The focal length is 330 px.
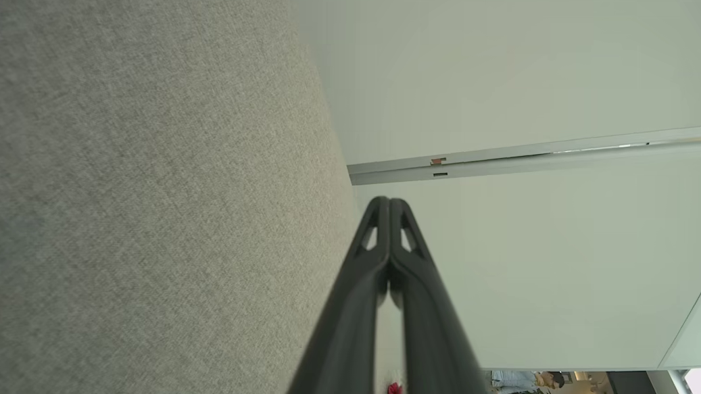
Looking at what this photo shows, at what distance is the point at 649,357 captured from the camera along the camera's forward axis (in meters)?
1.101

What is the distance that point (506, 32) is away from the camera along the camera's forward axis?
538 millimetres

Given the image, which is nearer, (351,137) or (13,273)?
(13,273)

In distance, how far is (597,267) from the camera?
0.876m

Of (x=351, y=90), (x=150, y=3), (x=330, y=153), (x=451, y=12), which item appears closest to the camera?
(x=150, y=3)

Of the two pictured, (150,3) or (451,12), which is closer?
(150,3)

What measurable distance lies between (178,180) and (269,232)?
82 mm

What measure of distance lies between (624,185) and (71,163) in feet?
3.055

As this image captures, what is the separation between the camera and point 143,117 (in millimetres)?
152

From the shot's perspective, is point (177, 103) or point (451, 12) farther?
point (451, 12)

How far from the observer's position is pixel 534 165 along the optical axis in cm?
71.8

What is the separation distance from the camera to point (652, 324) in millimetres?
983

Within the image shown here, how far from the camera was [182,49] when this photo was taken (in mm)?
176

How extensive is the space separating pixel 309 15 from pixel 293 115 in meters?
0.373

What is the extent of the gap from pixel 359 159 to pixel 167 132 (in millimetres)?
641

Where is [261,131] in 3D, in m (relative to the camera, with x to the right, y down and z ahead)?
(-0.062, -0.047, 0.241)

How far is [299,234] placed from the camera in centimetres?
28.2

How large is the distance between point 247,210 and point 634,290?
116.9cm

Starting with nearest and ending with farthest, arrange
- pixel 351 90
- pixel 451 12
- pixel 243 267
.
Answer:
pixel 243 267
pixel 451 12
pixel 351 90

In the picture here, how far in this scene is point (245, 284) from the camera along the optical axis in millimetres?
211

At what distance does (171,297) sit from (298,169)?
152mm

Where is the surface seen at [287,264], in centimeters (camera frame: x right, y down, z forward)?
(-4.7, 5.2, 25.9)

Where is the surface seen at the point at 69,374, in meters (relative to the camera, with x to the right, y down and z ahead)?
(-0.099, 0.063, 0.121)
